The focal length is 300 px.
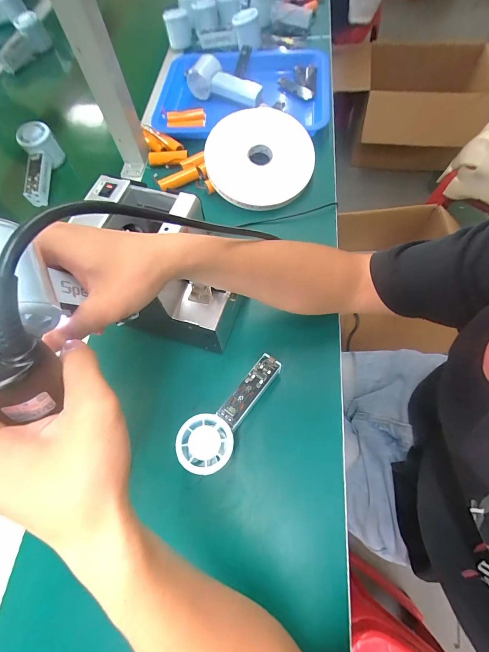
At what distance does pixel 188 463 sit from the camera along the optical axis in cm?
29.9

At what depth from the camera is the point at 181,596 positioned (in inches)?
7.16

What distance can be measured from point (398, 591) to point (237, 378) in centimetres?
80.2

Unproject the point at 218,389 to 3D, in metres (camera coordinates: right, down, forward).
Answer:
(-0.034, 0.084, 0.398)

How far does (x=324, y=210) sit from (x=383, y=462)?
16.22 inches

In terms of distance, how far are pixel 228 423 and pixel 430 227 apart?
1.07 meters

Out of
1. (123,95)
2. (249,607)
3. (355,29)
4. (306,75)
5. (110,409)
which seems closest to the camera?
(110,409)

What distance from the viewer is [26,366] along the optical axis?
0.15 metres

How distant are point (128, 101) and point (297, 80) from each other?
36.7 centimetres

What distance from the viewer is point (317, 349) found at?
1.366 ft

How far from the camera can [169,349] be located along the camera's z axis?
0.39 metres

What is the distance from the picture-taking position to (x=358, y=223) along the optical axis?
101.5cm

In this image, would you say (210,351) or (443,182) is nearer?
(210,351)

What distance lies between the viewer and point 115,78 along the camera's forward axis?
455 mm

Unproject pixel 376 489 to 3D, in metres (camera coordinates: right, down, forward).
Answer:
(0.205, 0.254, 0.471)

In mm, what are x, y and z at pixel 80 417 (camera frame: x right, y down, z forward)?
(-88, 49, 163)

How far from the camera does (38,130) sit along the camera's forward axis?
0.54 metres

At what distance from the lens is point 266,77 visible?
2.246ft

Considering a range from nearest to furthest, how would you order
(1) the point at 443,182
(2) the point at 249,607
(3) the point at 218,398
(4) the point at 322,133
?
(2) the point at 249,607 → (3) the point at 218,398 → (4) the point at 322,133 → (1) the point at 443,182

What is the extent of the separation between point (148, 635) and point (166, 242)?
25.1cm

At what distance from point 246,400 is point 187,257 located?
17.0 centimetres

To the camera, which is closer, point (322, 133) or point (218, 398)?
point (218, 398)

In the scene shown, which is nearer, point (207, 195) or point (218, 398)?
point (218, 398)
